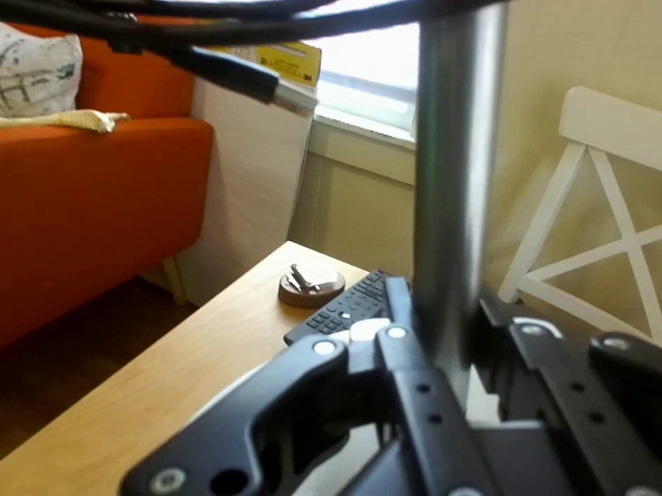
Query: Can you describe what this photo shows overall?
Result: A black gripper and an upright metal pole are in the foreground, in front of a light wooden table in a home. A remote control and a small round brown object rest on the table. Around it are an orange sofa with a pillow, a white chair with a crossed back, and a bright window.
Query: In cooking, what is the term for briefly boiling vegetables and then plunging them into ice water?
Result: Blanching
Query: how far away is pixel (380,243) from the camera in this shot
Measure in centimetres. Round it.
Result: approx. 131 centimetres
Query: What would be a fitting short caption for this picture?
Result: Robot gripper beside a living room table
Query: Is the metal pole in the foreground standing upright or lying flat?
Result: The metal pole is standing upright.
